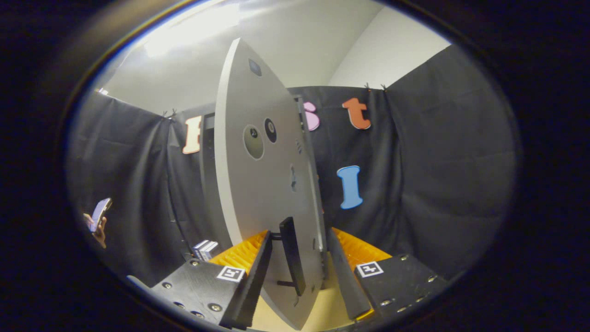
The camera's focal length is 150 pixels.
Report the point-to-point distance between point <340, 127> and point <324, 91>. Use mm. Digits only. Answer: 342
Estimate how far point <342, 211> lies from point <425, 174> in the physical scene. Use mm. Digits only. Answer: 646
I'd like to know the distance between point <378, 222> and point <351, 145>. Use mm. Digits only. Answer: 665
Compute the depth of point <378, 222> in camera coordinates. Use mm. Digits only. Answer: 947
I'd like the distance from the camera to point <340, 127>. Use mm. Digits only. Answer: 945
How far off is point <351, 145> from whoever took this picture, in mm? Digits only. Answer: 950
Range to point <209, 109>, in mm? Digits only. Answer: 859
